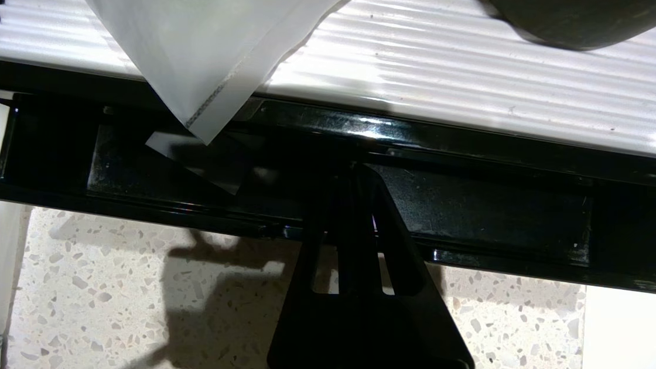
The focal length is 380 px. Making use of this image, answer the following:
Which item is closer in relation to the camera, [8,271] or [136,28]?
[136,28]

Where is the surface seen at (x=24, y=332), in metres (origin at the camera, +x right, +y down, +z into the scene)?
(-0.124, 0.061, 0.149)

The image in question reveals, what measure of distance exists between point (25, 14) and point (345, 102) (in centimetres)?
8.6

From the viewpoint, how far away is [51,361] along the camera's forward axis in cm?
14.8

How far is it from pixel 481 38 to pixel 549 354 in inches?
5.26

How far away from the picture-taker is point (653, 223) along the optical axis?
0.384ft

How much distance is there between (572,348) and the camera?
0.519 ft

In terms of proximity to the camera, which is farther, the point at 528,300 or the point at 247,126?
the point at 528,300

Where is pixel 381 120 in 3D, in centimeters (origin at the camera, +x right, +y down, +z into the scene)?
(1.3, -1.6, 9.7)

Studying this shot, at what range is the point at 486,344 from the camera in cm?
15.7

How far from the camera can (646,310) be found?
0.164 metres

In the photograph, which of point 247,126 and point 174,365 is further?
point 174,365

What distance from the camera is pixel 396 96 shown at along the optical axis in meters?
0.098

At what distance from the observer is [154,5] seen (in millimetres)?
82

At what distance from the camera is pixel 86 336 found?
15.0 centimetres

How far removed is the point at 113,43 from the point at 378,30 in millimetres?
69

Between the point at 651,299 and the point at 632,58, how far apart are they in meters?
0.120

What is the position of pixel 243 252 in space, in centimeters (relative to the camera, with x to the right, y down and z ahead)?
(-3.5, 2.8, 15.6)

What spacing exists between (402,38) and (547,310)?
0.131 m

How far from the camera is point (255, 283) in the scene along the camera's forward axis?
155mm

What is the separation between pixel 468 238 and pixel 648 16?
85 millimetres
